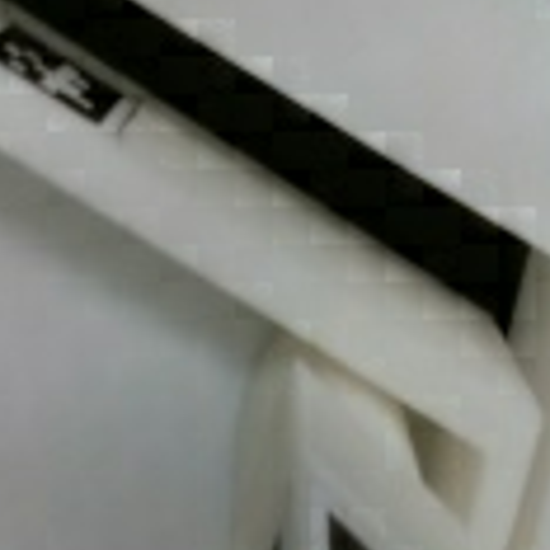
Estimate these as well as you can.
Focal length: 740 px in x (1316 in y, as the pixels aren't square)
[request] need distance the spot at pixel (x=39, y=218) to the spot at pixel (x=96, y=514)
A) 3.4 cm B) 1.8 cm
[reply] A)
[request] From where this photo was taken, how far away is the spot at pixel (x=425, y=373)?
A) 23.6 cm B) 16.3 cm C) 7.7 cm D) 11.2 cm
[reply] D)
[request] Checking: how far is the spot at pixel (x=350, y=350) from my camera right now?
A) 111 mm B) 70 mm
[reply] A)
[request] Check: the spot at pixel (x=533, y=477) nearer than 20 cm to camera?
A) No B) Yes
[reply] B)
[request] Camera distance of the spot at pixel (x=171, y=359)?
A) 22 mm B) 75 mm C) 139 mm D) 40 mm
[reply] C)
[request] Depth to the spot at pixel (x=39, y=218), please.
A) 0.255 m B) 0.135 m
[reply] B)
